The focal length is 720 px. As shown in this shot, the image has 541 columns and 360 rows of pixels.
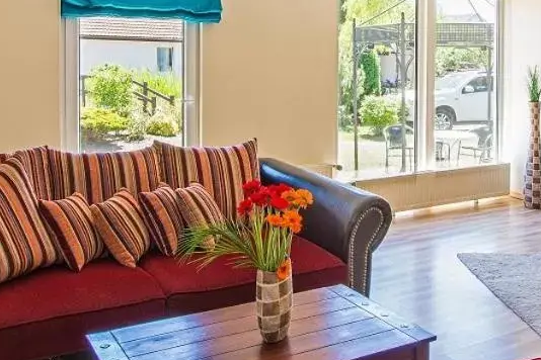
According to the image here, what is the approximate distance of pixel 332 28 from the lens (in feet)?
18.2

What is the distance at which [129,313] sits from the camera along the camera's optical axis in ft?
9.40

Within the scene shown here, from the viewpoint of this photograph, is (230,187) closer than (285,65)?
Yes

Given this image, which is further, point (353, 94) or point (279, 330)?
point (353, 94)

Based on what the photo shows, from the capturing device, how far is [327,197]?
3551 mm

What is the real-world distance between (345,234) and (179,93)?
2.12 metres

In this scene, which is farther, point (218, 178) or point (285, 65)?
point (285, 65)

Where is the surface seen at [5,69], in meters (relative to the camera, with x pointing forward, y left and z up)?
(4.43, 1.58, 0.67)

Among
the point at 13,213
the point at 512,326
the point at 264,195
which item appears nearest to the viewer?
the point at 264,195

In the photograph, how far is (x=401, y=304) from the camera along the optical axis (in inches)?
155

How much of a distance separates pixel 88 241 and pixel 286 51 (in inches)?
104

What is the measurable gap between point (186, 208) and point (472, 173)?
3815mm

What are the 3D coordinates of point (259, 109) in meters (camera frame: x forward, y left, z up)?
(5.29, 0.07, 0.52)

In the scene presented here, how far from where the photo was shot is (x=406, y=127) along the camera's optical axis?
6238mm

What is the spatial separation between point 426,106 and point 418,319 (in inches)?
116

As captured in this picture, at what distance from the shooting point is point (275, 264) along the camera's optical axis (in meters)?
2.30

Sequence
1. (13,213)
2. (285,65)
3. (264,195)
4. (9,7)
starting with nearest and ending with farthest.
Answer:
1. (264,195)
2. (13,213)
3. (9,7)
4. (285,65)

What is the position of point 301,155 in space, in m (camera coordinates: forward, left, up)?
(5.53, -0.25, 0.20)

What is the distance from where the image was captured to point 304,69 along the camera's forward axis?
5.44 m

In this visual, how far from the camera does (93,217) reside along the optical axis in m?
3.28

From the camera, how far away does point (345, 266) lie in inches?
132

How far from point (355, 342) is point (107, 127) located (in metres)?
2.99

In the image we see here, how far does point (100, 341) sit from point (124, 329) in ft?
0.37
